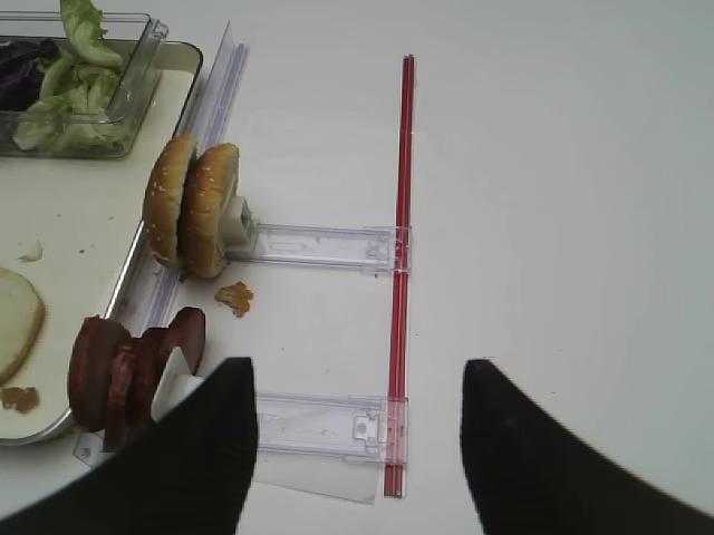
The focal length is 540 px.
How far back from the lens is the red strip (inches)? Leave out the unit. 15.0
What lateral correction lines the TCP up with the red strip (inches)? 1.2 to the right
